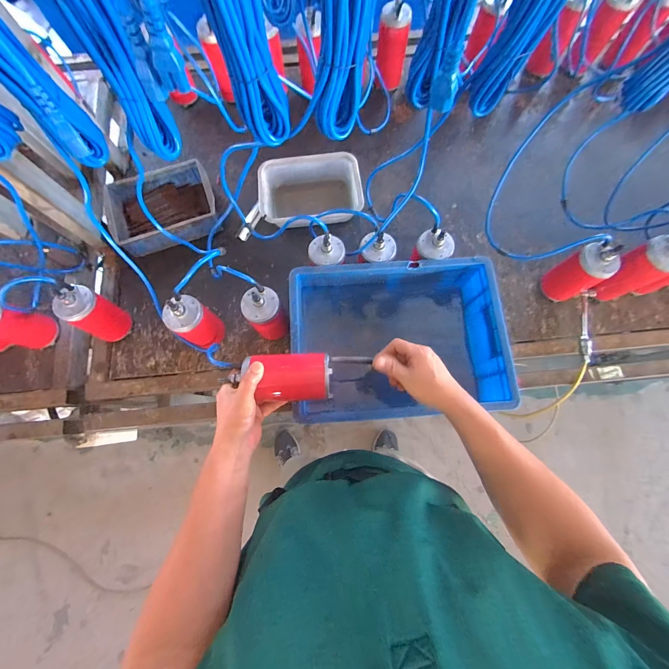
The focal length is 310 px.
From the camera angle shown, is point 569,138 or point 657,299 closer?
point 657,299

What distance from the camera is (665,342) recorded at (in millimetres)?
699

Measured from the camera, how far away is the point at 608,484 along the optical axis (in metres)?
1.298

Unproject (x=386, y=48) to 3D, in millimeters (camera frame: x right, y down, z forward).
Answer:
(131, -724, 782)

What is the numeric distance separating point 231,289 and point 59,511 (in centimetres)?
136.2

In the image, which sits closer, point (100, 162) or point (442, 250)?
point (100, 162)

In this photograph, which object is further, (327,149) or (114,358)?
(327,149)

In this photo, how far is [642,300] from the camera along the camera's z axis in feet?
2.364

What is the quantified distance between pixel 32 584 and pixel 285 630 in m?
1.714

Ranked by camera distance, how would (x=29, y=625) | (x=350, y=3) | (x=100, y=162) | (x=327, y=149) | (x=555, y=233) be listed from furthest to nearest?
(x=29, y=625), (x=327, y=149), (x=555, y=233), (x=350, y=3), (x=100, y=162)

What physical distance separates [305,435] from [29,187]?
115.6cm

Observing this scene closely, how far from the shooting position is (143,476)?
1.336 m

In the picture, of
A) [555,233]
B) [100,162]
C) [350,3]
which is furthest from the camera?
[555,233]

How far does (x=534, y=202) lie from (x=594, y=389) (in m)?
1.110

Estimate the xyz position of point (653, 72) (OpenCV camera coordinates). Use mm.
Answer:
(434, -356, 420)

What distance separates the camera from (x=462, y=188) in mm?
812

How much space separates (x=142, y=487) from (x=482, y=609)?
1.520 meters

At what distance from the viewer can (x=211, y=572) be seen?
0.365 meters

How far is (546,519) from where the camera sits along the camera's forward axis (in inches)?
14.72

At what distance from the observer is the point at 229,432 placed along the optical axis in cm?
45.0

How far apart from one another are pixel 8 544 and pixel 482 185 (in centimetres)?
221.7

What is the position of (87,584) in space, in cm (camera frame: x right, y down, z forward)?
(-96.3, 97.3, 120.3)

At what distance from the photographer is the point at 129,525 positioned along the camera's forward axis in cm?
128.0
